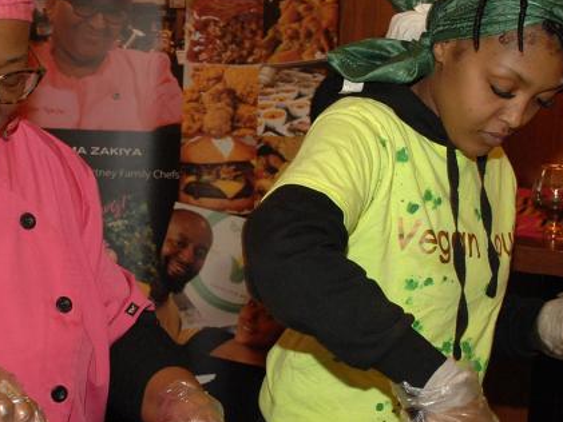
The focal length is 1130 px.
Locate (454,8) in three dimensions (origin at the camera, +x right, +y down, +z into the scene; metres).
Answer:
(0.27, -0.32, 1.80)

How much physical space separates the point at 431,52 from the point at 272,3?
152 centimetres

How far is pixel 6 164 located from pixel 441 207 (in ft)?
2.25

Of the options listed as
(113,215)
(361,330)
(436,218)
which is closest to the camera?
(361,330)

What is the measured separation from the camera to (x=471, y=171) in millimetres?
1907

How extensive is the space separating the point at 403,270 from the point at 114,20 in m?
1.49

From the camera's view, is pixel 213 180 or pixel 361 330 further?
pixel 213 180

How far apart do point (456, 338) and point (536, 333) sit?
0.75ft

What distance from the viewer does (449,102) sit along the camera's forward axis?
1814 mm

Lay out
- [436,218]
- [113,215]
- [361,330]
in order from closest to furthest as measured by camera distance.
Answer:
[361,330], [436,218], [113,215]

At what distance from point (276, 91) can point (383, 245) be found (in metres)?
1.62

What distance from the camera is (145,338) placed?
70.7 inches

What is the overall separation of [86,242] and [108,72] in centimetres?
131

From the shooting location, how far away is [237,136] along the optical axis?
325cm

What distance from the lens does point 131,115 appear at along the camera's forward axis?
304 centimetres

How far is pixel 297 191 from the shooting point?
1.60 m

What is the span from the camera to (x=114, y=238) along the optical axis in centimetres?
309

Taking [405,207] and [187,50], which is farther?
[187,50]

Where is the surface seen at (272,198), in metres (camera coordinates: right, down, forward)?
(-0.01, -0.02, 1.61)

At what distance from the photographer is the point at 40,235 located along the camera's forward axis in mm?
1679

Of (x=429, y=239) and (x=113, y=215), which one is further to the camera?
(x=113, y=215)

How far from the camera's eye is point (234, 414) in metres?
3.32

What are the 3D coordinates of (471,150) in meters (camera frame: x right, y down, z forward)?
(0.30, -0.10, 1.86)
